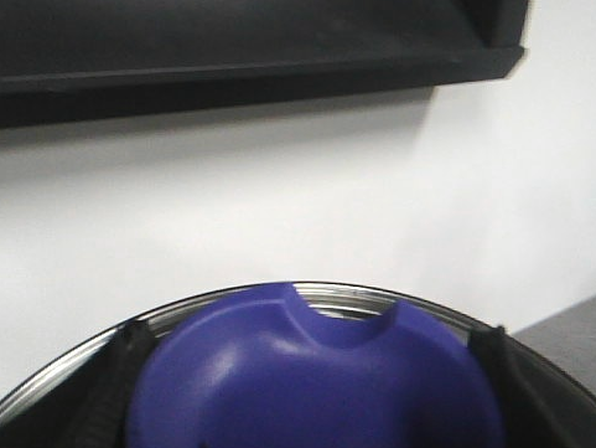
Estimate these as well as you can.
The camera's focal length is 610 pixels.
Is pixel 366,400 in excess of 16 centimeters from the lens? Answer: no
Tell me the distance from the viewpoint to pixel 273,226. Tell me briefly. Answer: Roughly 44.0 centimeters from the viewpoint.
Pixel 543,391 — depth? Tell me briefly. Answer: I'd say 8.4 centimeters.
